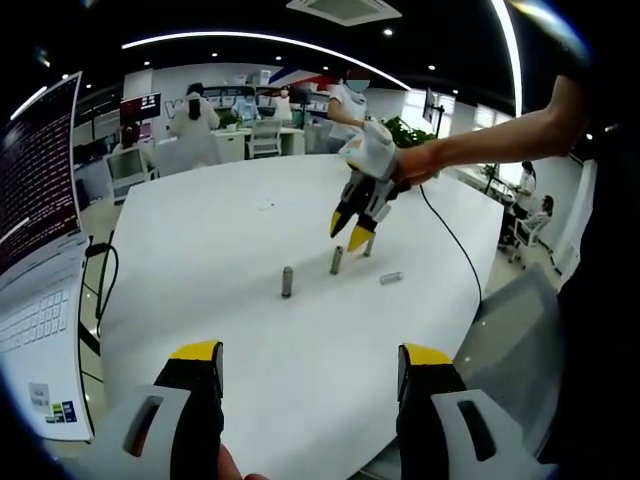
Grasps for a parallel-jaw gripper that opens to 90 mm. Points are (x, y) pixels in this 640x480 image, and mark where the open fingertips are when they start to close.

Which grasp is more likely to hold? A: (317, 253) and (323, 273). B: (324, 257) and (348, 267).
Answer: B

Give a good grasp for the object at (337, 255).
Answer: [[322, 262], [349, 261]]

